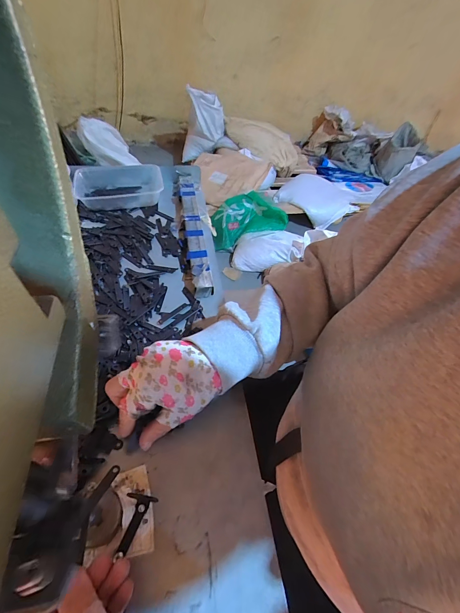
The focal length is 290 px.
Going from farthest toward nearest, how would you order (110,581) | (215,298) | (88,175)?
(88,175) > (215,298) > (110,581)

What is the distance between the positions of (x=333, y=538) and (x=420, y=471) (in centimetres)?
12.3

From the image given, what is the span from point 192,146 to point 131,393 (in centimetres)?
233.5

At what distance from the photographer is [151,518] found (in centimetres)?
26.6

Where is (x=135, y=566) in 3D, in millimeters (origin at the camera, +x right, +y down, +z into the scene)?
(-80, 220, 245)

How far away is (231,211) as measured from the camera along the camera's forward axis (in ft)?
5.744

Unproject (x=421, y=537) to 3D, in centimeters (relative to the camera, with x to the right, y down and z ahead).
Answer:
(13.0, 15.7, 19.7)

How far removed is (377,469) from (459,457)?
55 mm

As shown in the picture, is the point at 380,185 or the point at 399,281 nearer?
the point at 399,281

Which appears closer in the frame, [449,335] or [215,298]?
[449,335]

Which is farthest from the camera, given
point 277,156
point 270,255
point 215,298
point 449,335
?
point 277,156

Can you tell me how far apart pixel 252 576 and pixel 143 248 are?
0.443 meters

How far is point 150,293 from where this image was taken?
42.4 centimetres

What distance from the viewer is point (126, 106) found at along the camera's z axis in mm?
2307

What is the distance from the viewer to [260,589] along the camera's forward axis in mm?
241

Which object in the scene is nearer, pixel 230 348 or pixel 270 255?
pixel 230 348

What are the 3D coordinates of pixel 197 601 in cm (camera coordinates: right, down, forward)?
(-2.6, 23.8, 23.3)

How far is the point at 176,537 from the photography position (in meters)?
0.259

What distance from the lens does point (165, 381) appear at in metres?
0.264

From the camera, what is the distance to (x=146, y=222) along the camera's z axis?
1.788 ft

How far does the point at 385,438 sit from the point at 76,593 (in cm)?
23.7

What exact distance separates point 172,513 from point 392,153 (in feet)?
8.854

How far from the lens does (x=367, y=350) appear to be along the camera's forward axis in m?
0.246
